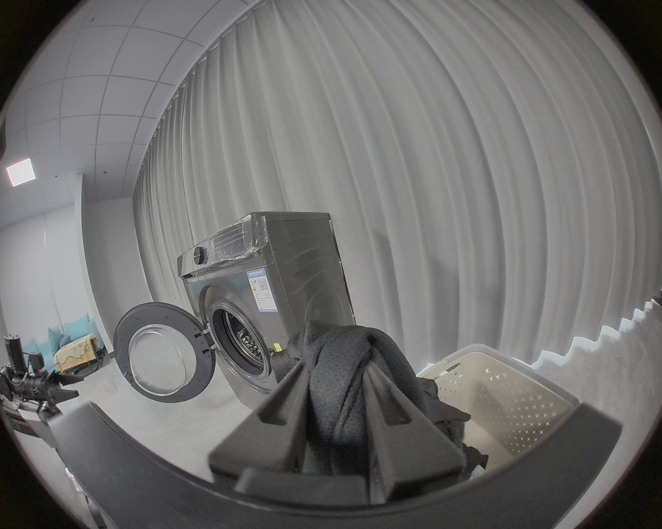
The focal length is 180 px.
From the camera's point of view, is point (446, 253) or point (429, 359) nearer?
point (446, 253)

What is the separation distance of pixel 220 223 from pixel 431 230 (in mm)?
1205

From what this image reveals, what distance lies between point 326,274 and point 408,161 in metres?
0.527

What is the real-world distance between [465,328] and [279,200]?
1073 millimetres

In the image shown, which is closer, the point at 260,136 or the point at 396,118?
the point at 396,118

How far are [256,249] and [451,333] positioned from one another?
781 mm

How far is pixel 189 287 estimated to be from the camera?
63.4 cm

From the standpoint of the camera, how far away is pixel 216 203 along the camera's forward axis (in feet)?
3.423

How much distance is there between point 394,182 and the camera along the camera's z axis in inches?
24.11

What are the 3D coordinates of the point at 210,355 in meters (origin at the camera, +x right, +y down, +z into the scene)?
(-0.517, 0.395, 0.631)

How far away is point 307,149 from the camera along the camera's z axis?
777mm

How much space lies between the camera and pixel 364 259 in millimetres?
760

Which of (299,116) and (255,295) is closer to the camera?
(255,295)

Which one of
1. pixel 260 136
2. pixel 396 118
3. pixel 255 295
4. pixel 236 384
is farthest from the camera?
pixel 260 136

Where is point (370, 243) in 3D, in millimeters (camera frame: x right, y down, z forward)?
(170, -89, 757)

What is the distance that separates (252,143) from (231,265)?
0.826 metres

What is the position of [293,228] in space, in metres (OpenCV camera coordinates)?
(-0.108, -0.102, 0.504)

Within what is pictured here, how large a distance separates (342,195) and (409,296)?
19.32 inches

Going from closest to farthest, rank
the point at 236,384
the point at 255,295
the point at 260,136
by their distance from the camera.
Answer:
the point at 255,295, the point at 236,384, the point at 260,136

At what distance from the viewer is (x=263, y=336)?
1.568 ft

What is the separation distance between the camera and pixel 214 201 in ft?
3.400

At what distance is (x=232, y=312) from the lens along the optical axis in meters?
0.512

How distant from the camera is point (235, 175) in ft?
3.154
